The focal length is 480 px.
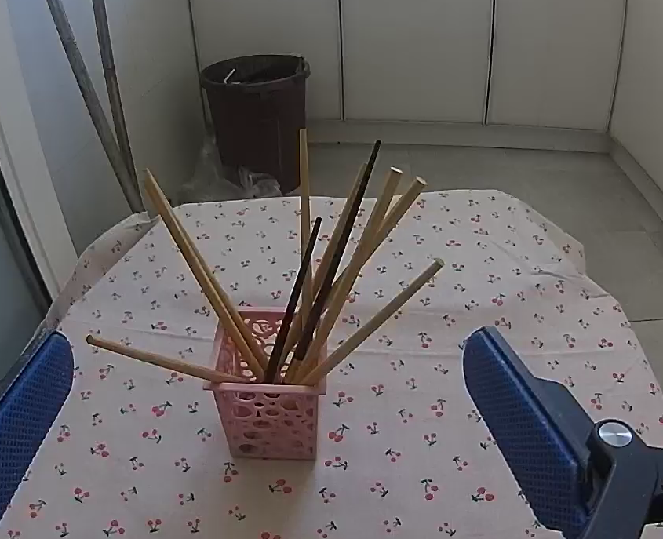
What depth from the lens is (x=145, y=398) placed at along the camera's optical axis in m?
0.40

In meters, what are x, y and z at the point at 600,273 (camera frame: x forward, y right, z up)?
(0.902, 0.564, -0.026)

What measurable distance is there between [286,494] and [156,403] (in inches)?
5.58

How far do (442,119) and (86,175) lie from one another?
36.88 inches

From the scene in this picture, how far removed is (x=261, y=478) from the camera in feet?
1.12

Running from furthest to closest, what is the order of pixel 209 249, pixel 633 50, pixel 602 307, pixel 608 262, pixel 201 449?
pixel 633 50, pixel 608 262, pixel 209 249, pixel 602 307, pixel 201 449

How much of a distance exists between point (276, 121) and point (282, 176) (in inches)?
5.66

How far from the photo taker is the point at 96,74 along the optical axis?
69.2 centimetres

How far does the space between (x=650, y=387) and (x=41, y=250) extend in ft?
2.12

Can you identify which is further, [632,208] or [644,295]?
[632,208]

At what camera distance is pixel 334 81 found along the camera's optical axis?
1.21 metres

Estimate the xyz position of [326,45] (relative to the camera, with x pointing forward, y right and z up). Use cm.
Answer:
(114.5, -0.4, 57.0)

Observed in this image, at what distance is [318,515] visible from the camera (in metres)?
0.32

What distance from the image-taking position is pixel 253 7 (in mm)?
1088

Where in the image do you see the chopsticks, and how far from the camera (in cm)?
(334, 269), 32.0 cm

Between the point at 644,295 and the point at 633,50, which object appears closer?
the point at 644,295

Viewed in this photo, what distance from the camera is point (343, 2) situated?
106.9 cm

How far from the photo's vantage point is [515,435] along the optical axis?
0.271 ft

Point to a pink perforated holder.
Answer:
[269, 395]

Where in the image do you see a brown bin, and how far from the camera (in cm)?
(257, 112), 99.1 cm
